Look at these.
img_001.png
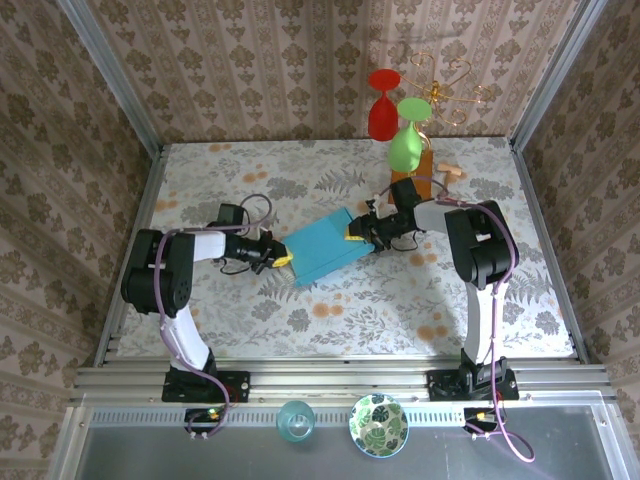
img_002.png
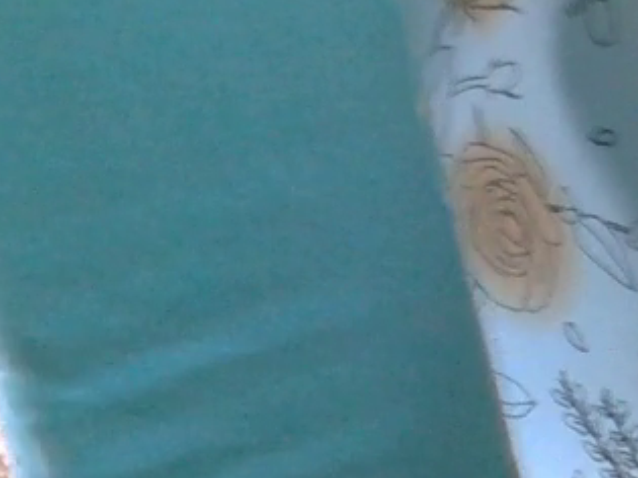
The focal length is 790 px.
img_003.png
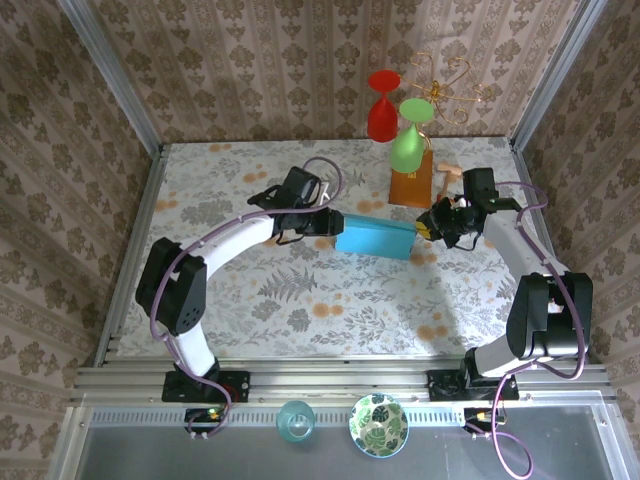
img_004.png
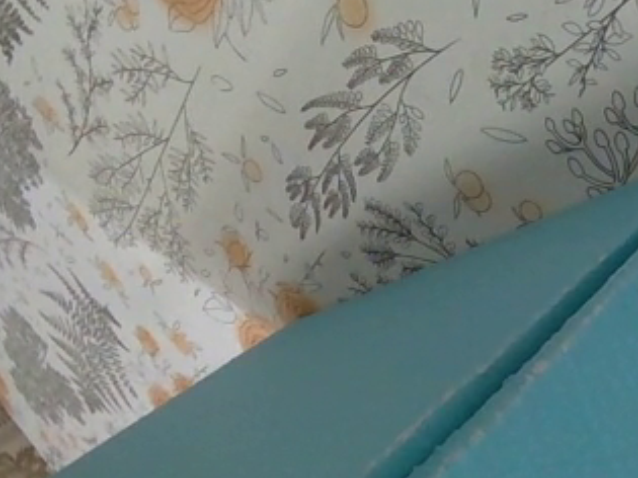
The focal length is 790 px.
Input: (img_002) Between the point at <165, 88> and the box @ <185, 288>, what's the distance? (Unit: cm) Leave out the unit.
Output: 1.4
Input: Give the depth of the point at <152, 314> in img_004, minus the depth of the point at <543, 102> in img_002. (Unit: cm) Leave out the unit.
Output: 32.7
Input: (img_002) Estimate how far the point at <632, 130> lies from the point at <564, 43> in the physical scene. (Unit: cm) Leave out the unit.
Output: 1.5
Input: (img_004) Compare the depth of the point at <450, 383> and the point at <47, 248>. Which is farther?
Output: point at <47, 248>
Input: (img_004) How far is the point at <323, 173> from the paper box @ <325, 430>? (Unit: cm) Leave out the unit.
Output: 15.4
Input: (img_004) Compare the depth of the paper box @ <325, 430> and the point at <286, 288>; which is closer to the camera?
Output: paper box @ <325, 430>
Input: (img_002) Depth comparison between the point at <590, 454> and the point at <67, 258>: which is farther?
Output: point at <590, 454>
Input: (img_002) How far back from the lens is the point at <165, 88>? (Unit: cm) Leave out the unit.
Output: 5.7
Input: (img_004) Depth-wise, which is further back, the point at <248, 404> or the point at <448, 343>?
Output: point at <248, 404>
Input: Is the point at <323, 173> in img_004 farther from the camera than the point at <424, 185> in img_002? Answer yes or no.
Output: Yes
